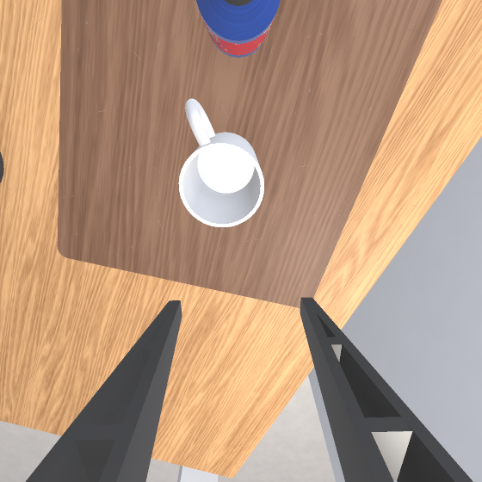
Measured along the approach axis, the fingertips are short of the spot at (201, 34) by 0.24 meters.
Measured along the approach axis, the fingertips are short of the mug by 0.24 meters.
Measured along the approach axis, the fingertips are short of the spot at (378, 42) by 0.24 meters.
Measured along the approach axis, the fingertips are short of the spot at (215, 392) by 0.24 meters.
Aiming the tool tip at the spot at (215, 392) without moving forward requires 0.04 meters to the left and 0.34 meters down.
